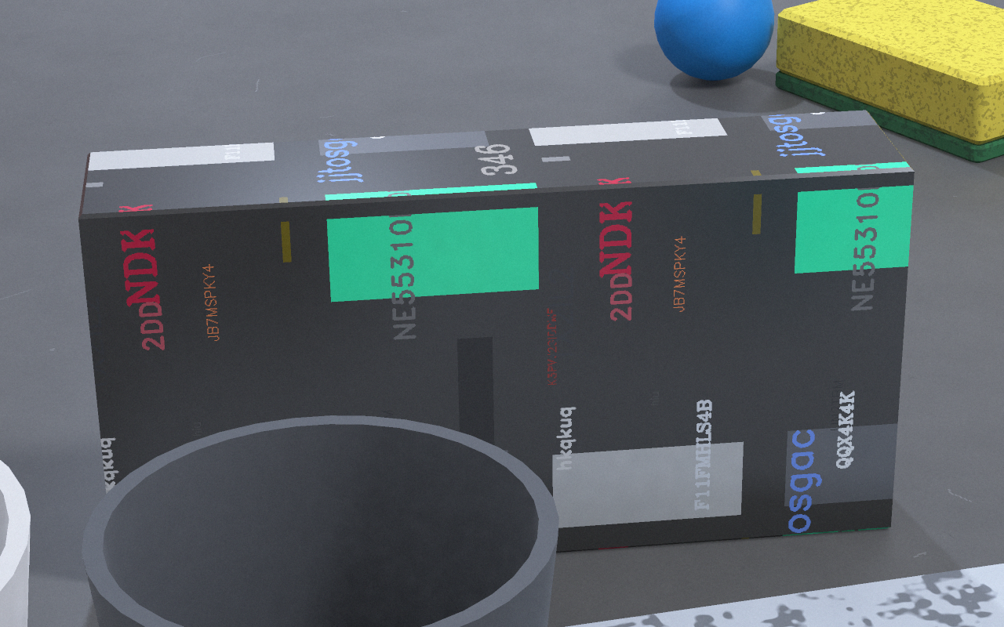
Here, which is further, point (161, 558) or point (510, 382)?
point (510, 382)

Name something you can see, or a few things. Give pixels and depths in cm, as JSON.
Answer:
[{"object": "box", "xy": [530, 309], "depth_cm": 49.0}]

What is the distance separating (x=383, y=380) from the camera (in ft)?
1.616

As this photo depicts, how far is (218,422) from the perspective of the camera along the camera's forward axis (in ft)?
1.615

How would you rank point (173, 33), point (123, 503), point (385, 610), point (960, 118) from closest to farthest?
point (123, 503) → point (385, 610) → point (960, 118) → point (173, 33)

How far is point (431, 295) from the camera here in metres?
0.485

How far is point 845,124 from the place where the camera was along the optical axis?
1.678 ft

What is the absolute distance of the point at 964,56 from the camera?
2.439 feet

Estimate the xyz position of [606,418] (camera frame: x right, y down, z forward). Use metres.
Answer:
(0.023, 0.023, 0.503)

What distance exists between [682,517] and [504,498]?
172mm

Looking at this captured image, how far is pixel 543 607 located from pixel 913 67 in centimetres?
45.6

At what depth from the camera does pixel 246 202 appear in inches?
18.66

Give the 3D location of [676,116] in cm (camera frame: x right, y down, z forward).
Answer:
(6.0, -6.8, 78.0)

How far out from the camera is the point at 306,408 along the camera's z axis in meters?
0.493

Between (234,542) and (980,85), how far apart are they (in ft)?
1.394

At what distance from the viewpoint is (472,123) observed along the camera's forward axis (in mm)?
777

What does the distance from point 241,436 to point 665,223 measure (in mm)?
152

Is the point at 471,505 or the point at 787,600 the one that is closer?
the point at 471,505
